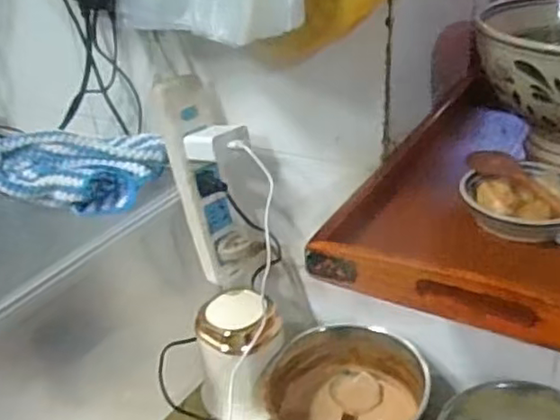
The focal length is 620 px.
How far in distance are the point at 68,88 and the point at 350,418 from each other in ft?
1.97

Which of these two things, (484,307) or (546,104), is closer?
(484,307)

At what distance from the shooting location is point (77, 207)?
27.25 inches

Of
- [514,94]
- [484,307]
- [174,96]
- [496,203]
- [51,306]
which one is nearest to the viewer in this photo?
[484,307]

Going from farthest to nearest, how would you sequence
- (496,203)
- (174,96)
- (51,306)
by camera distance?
(51,306), (174,96), (496,203)

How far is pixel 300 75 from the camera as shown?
2.099 ft

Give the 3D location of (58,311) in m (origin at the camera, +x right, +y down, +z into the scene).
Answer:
(-0.309, 0.141, 0.860)

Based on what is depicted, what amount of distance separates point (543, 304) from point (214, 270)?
39.8 cm

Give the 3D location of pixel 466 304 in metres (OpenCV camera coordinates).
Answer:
(0.134, 0.068, 0.447)

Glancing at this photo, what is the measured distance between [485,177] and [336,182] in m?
0.17

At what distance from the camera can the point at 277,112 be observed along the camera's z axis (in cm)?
68.8

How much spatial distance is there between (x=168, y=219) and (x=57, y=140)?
188mm

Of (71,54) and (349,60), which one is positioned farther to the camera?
(71,54)

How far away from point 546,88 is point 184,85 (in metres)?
0.37

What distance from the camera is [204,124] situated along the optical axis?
687mm

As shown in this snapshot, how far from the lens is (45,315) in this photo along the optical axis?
2.816 feet

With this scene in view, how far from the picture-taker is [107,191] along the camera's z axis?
702 mm

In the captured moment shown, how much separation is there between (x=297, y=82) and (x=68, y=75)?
40.9 cm

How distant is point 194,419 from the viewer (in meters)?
0.77

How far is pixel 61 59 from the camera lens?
2.889 ft

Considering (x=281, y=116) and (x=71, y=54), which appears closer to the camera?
(x=281, y=116)

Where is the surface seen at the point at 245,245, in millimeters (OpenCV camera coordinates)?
(-40, 40, 710)

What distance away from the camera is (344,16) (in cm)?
51.0
